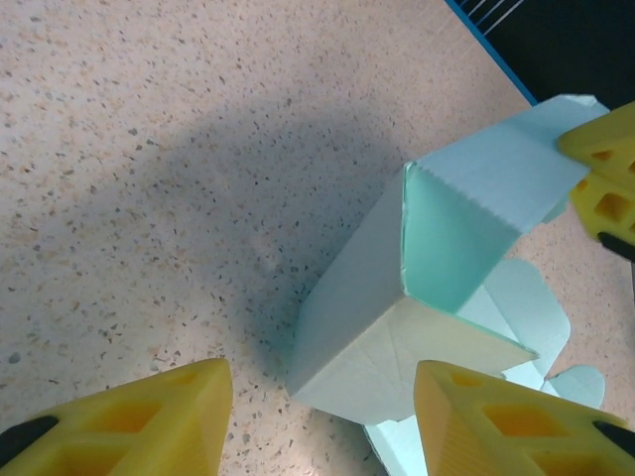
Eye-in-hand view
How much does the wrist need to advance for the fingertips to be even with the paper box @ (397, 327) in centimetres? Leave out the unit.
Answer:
2.3
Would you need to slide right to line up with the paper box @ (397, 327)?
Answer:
yes
